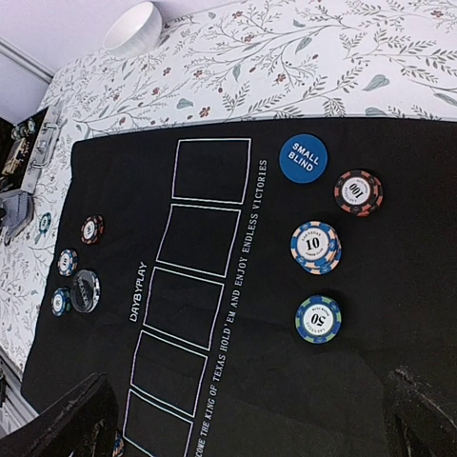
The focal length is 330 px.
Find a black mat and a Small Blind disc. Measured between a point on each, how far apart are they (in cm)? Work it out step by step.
Black mat: at (434, 239), depth ≈ 24.1 cm
Small Blind disc: at (303, 158), depth ≈ 30.7 cm
Offset across the image ≈ 12.8 cm
Depth offset = 30.7 − 24.1 = 6.6 cm
Total distance = √(offset across the image² + depth offset²) = √(12.8² + 6.6²) = 14.4 cm
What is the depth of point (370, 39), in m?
0.321
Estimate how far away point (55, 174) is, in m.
0.549
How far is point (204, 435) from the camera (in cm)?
28.4
